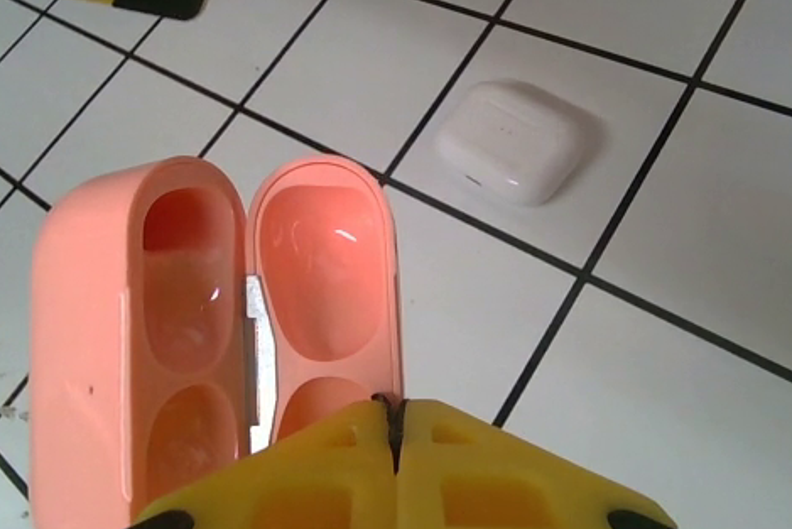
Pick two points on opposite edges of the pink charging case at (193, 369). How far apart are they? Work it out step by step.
True size: about 4.9 cm
Endpoints: (32, 369), (401, 369)
Size in the image = 401 - 32 = 369 px
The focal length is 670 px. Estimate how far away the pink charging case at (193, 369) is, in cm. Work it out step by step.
Distance = focal length * true size / size in the image = 670 * 4.9 / 369 = 8.9 cm
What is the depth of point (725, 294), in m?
0.242
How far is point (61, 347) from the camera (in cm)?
8.6
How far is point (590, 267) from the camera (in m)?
0.261
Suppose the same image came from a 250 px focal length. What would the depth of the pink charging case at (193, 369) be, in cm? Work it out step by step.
Distance = focal length * true size / size in the image = 250 * 4.9 / 369 = 3.3 cm
